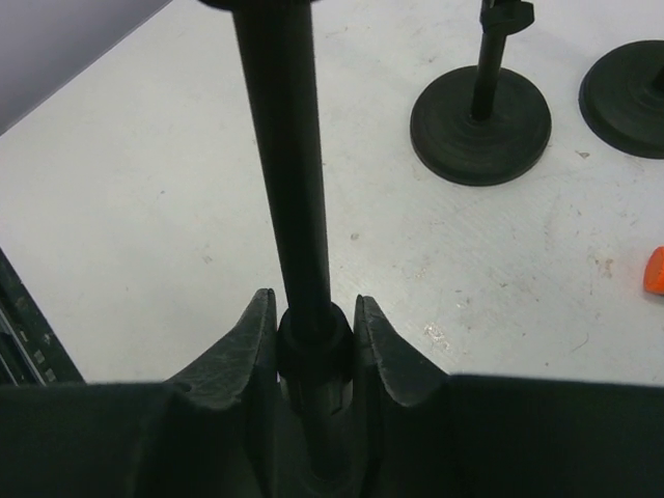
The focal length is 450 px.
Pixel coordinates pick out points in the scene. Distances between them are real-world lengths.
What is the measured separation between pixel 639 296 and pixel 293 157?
0.34 m

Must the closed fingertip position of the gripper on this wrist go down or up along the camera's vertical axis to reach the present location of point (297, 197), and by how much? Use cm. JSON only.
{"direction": "up", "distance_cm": 2.8}

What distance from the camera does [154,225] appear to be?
40.8 cm

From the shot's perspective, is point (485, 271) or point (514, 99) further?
point (514, 99)

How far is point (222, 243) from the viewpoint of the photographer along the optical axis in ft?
1.28

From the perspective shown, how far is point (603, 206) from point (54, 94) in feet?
1.82

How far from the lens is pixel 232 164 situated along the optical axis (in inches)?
16.49

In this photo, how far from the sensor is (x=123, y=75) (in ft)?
1.58

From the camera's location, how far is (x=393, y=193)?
1.255 ft

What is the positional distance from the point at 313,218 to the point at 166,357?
0.31 metres

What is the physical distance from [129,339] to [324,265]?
0.33 metres

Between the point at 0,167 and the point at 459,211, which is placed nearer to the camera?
the point at 459,211

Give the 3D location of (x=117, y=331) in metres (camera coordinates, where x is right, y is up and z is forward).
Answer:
(-0.180, -0.069, 0.376)

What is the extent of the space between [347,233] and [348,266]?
28 millimetres

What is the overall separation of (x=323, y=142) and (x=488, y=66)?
154mm

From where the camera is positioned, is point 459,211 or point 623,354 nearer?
point 623,354

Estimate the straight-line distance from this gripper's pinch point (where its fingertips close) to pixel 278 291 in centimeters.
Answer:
22.1

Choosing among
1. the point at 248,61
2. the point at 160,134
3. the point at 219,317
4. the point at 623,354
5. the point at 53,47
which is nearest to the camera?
the point at 248,61

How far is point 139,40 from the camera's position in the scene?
0.50 meters

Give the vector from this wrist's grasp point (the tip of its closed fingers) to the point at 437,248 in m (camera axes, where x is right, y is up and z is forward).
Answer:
(0.088, 0.018, 0.210)

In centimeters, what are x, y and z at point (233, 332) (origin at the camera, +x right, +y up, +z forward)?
(-2.3, -2.0, 10.7)

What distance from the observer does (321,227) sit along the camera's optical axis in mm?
94

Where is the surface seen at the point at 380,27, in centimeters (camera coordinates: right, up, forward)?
(4.9, 22.3, 45.1)

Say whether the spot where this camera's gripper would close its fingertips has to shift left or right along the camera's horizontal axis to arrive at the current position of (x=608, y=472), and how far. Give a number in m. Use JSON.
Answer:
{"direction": "right", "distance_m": 0.023}

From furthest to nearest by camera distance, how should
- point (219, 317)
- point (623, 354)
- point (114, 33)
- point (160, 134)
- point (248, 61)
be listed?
1. point (114, 33)
2. point (160, 134)
3. point (219, 317)
4. point (623, 354)
5. point (248, 61)

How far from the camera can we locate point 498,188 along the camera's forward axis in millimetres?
370

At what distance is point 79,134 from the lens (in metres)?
0.46
